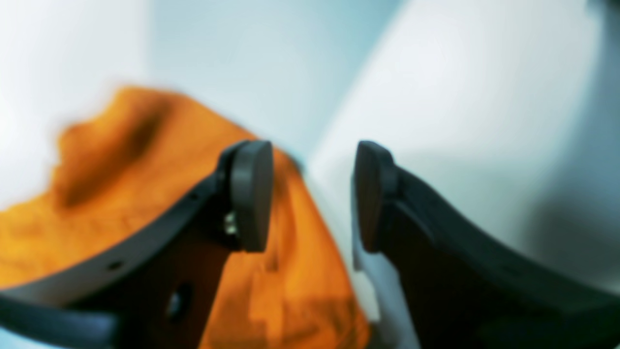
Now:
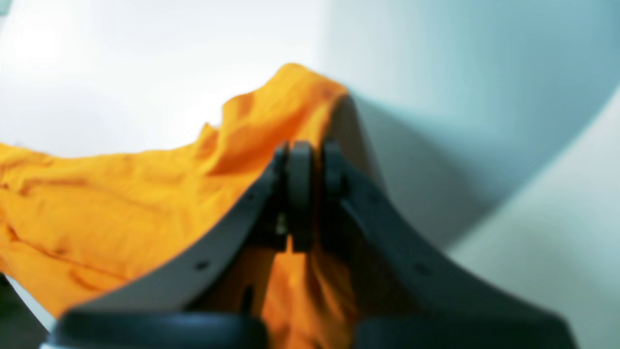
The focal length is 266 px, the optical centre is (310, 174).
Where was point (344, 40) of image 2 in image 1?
[183, 74]
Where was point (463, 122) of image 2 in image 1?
[285, 128]
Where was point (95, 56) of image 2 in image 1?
out of view
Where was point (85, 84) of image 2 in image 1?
out of view
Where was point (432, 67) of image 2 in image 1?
[254, 87]
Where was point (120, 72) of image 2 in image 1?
out of view
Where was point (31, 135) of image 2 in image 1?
out of view
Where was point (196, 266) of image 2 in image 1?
on the gripper
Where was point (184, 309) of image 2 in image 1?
on the gripper
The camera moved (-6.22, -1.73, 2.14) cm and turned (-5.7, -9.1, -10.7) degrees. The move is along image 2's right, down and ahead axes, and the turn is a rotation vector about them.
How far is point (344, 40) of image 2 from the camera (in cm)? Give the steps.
Same point in image 1: (183, 74)
Lens distortion: small
Corrected for the turn = (183, 74) rotated by (5.7, 9.1, 10.7) degrees = (249, 31)
Disparity in x = 249 − 344 = -95 px
Pixels from centre = 249 − 310 = -61 px
Depth = (focal length × move right − pixels from centre × move ahead) ÷ disparity = (266 × (-6.22) − (-61) × 2.14) ÷ (-95) = (-1654.52 − (-130.54)) ÷ (-95) = -1523.98 ÷ (-95) = 16.0 cm
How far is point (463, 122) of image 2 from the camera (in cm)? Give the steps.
Same point in image 1: (285, 128)
Lens distortion: small
Corrected for the turn = (285, 128) rotated by (5.7, 9.1, 10.7) degrees = (339, 100)
Disparity in x = 339 − 463 = -124 px
Pixels from centre = 339 − 310 = 29 px
Depth = (focal length × move right − pixels from centre × move ahead) ÷ disparity = (266 × (-6.22) − 29 × 2.14) ÷ (-124) = (-1654.52 − 62.06) ÷ (-124) = -1716.58 ÷ (-124) = 13.8 cm
